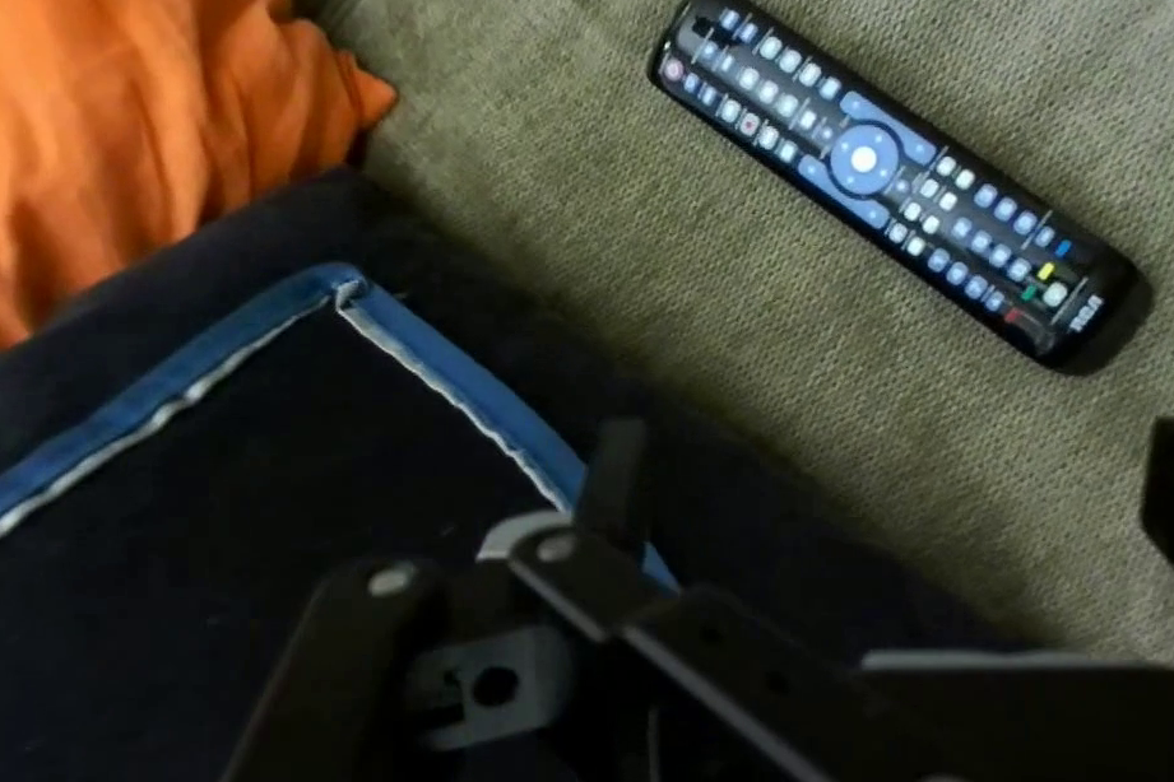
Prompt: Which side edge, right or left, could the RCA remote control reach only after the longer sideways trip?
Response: left

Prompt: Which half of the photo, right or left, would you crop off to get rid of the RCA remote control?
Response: right

